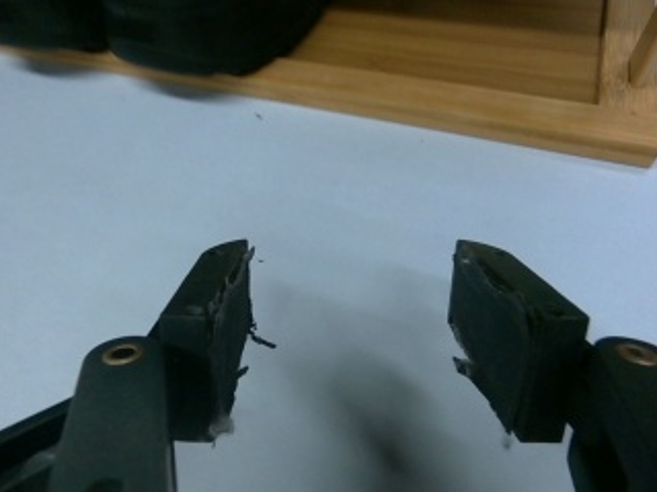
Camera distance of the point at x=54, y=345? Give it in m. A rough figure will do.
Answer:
0.14 m
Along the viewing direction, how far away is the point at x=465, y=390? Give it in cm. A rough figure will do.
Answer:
12 cm
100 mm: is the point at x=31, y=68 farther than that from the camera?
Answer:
Yes
